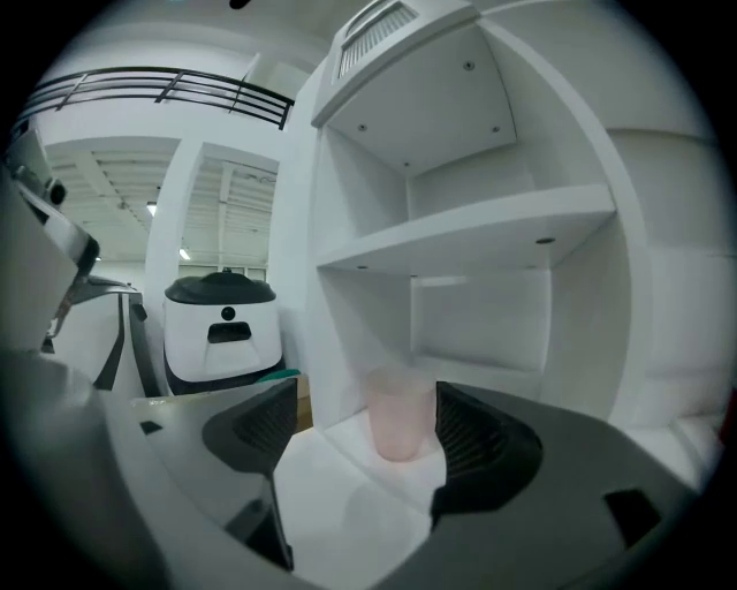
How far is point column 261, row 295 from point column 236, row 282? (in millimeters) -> Approximately 120 millimeters.
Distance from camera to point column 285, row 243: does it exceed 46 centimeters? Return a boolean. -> True
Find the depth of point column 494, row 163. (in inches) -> Approximately 9.2 inches.
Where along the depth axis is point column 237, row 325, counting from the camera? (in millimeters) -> Approximately 584 millimeters.
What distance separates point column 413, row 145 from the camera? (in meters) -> Approximately 0.255 meters.
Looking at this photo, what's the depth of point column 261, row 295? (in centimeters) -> Approximately 68.7 centimeters.
